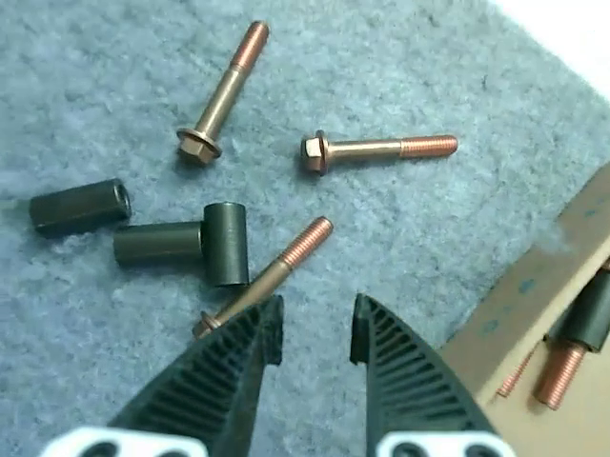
[request] The outer sleeve at <79, 208> — how wide is it in reality?
[reply] 1.8 cm.
[request] What's the distance to the outer sleeve at <79, 208> from the camera position?
[reply] 17.4 cm.
[request] Quick one: depth of the end sleeve at <227, 243>?
[reply] 17.8 cm.
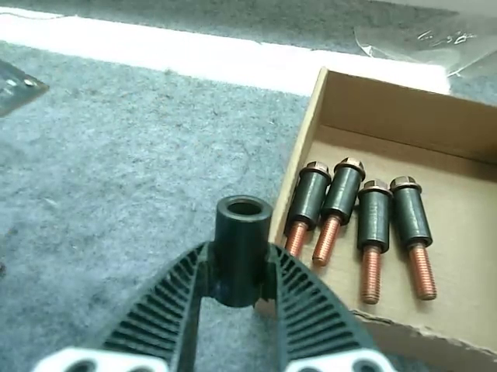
[request] The black sleeve — how wide is it in reality?
[reply] 1.8 cm.
[request] What's the distance to the black sleeve from the camera position?
[reply] 11.3 cm.
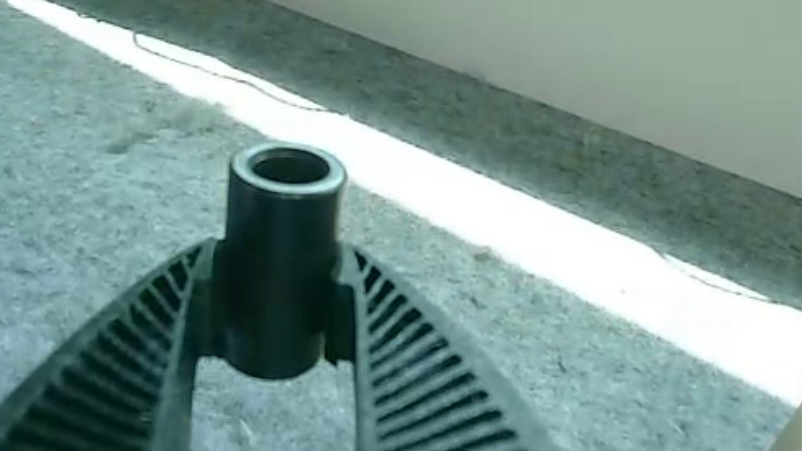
[request] The short black sleeve — how wide is it in reality?
[reply] 1.8 cm.
[request] What's the distance to the short black sleeve from the camera position?
[reply] 11.6 cm.
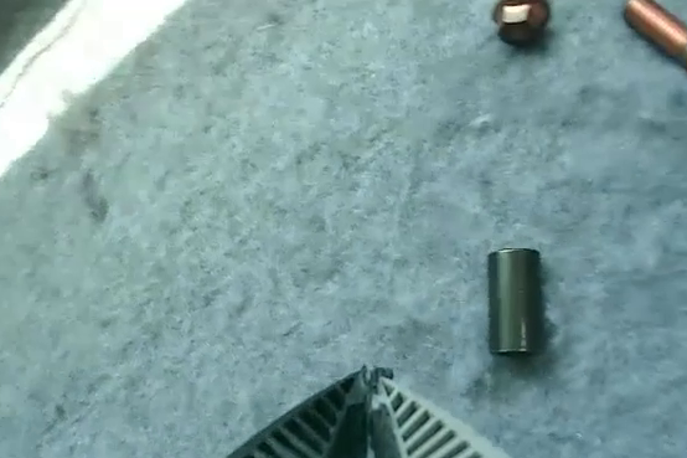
[request] The loose sleeve — how wide is it in reality?
[reply] 1.8 cm.
[request] What's the distance to the loose sleeve from the camera position?
[reply] 18.4 cm.
